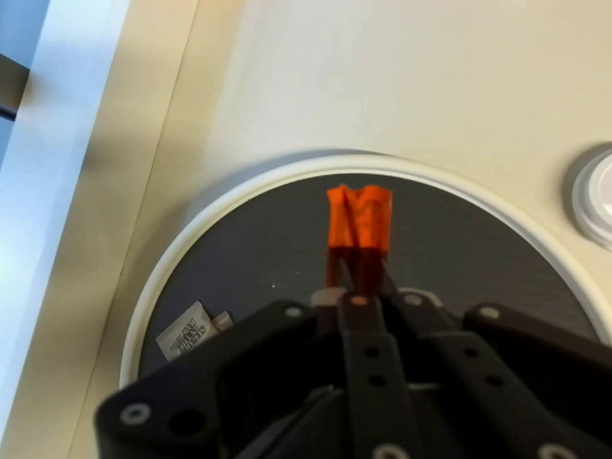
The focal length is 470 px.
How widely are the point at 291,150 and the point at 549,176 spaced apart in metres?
0.24

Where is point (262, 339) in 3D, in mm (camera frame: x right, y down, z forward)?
(-10, 25, 107)

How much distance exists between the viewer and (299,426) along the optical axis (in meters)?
0.09

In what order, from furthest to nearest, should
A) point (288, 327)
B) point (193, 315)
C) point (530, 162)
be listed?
point (193, 315) > point (530, 162) > point (288, 327)

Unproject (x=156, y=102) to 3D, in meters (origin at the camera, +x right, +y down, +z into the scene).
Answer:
(-0.166, -0.141, 0.510)

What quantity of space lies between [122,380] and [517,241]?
1.292 ft

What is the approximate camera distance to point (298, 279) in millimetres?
442

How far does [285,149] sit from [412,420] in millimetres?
425

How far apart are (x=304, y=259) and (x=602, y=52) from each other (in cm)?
31.7

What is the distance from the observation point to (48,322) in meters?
0.43

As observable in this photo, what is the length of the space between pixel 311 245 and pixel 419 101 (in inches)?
6.84

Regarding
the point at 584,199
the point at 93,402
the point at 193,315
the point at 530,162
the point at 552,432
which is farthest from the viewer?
the point at 93,402

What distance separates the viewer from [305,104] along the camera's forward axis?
486 millimetres

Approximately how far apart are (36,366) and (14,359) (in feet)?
0.07

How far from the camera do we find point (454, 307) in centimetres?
40.8

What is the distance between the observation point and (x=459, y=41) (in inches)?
18.09

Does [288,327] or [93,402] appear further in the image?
[93,402]

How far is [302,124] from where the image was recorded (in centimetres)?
48.4

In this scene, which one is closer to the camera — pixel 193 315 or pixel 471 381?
pixel 471 381

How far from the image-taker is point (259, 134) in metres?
0.49

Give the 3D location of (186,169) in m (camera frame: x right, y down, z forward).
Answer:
(-0.133, -0.066, 0.510)

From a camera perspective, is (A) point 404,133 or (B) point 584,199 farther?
(A) point 404,133

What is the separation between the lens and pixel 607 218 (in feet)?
1.26
